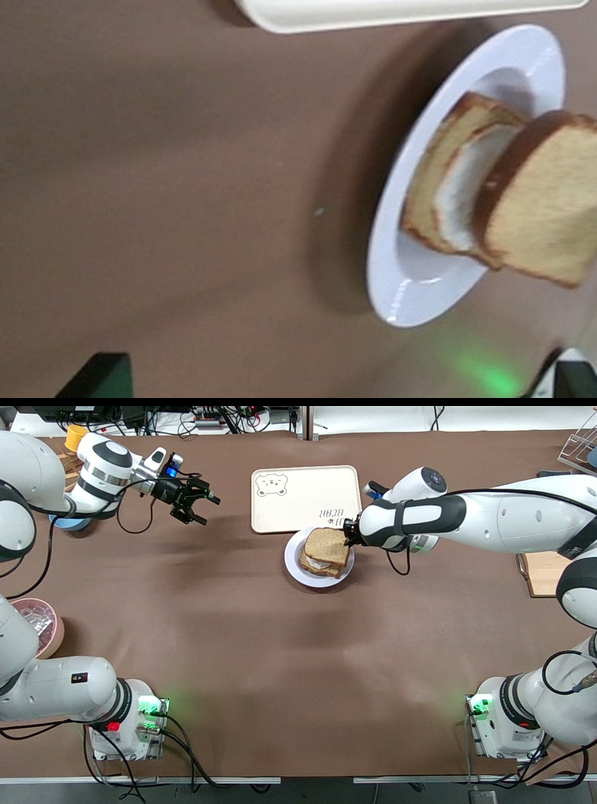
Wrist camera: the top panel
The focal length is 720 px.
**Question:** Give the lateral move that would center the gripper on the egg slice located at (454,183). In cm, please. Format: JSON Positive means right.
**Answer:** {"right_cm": 5.2}

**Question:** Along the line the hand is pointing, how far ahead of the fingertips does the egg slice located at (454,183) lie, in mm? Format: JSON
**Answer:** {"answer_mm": 297}

